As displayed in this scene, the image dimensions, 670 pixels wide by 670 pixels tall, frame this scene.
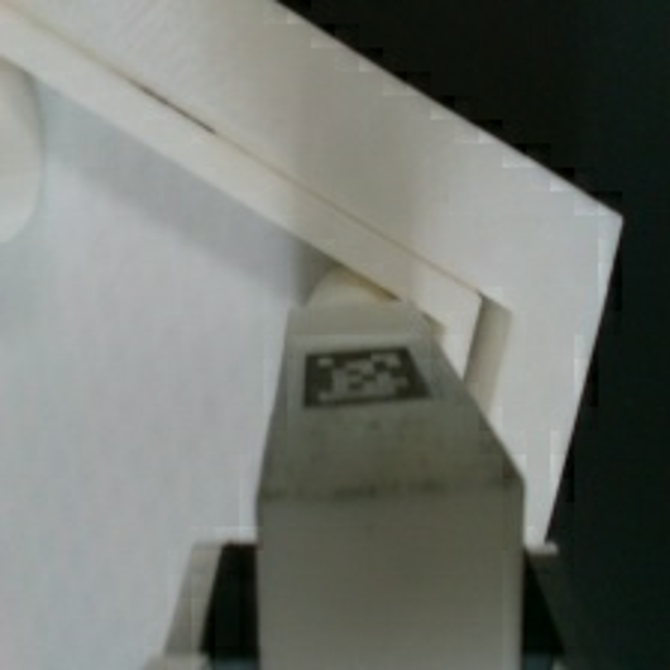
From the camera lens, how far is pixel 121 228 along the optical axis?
14.0 cm

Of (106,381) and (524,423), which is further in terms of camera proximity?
(106,381)

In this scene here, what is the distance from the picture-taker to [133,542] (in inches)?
6.01

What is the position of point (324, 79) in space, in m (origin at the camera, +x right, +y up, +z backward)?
(-0.004, 0.033, -0.109)

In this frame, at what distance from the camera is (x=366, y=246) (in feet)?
0.38

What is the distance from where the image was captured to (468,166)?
0.11m

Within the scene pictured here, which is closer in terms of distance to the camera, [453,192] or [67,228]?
[453,192]

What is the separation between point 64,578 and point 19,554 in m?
0.01

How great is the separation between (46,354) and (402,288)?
11.0 centimetres

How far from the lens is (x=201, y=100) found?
0.11 m

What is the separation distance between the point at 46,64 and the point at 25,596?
4.05 inches

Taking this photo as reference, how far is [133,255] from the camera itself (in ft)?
0.46

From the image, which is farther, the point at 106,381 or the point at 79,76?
the point at 106,381

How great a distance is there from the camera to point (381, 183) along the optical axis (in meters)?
0.11

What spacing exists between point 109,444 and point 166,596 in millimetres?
33

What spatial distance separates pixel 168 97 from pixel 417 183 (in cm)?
5.9

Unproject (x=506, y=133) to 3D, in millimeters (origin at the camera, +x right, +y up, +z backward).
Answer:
(47, 31, -134)

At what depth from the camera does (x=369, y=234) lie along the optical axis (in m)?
0.11

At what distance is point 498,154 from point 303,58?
0.154 ft

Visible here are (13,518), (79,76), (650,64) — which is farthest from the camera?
(13,518)

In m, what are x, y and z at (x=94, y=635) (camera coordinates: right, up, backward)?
(-0.082, -0.057, -0.157)

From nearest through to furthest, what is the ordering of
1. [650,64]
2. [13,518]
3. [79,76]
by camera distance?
[79,76]
[650,64]
[13,518]

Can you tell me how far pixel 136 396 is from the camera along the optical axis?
0.480 feet
